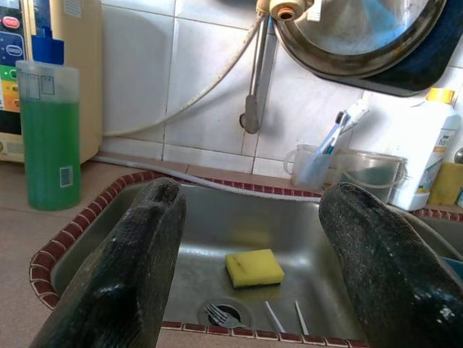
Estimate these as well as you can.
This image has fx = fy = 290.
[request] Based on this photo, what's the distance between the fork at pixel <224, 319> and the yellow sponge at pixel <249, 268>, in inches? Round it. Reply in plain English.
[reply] A straight line from the fork at pixel <224, 319> to the yellow sponge at pixel <249, 268> would be 4 in long.
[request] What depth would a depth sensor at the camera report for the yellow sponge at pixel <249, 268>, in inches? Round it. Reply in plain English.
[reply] The z-distance from the camera to the yellow sponge at pixel <249, 268> is 21 in.
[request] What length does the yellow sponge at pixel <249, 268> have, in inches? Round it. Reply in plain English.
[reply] The longest visible dimension of the yellow sponge at pixel <249, 268> is 4 in.
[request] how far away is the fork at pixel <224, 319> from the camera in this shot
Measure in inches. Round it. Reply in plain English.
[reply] The camera is separated from the fork at pixel <224, 319> by 18 in.
